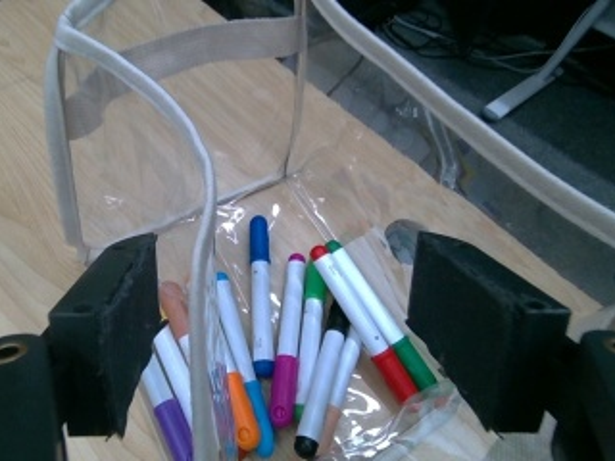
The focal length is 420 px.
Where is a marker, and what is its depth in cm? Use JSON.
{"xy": [285, 375], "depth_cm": 29.0}
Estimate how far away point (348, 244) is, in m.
0.374
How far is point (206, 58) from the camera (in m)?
0.278
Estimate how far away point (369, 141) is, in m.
0.449
